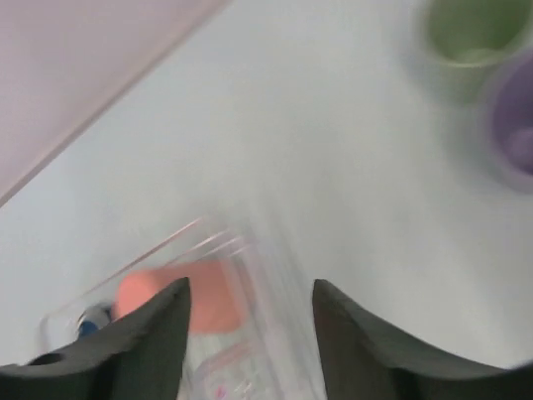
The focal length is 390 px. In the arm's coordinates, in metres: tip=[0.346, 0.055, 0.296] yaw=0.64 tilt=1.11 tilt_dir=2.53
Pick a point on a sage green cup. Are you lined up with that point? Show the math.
Sage green cup: at (473, 35)
Where the gripper would land if lowered vertically: (402, 287)
Offset right in the picture ≈ 0.077 m
Offset up in the picture ≈ 0.218 m
Picture right, in the arm's axes = (cos(yaw), sin(yaw)) = (cos(0.64), sin(0.64)) = (0.802, 0.597)
Picture up, in the arm's axes = (-sin(yaw), cos(yaw)) = (-0.597, 0.802)
Move = offset right × picture right + offset up × picture up = 0.077 × (0.802, 0.597) + 0.218 × (-0.597, 0.802) = (-0.068, 0.221) m
Target = tip + move = (0.346, 0.055) + (-0.068, 0.221) = (0.278, 0.276) m
Distance to move = √((-0.068)² + 0.221²) = 0.231 m
Lined up (within 0.02 m)? 0.231 ≥ 0.02, so no
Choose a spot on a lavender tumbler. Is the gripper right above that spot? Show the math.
Lavender tumbler: at (528, 111)
Where the gripper would land if lowered vertically: (402, 287)
Offset right in the picture ≈ 0.111 m
Offset up in the picture ≈ 0.133 m
Picture right, in the arm's axes = (cos(yaw), sin(yaw)) = (cos(0.64), sin(0.64)) = (0.802, 0.597)
Picture up, in the arm's axes = (-sin(yaw), cos(yaw)) = (-0.597, 0.802)
Move = offset right × picture right + offset up × picture up = 0.111 × (0.802, 0.597) + 0.133 × (-0.597, 0.802) = (0.010, 0.173) m
Target = tip + move = (0.346, 0.055) + (0.010, 0.173) = (0.356, 0.228) m
Distance to move = √(0.010² + 0.173²) = 0.173 m
Lined up (within 0.02 m)? 0.173 ≥ 0.02, so no
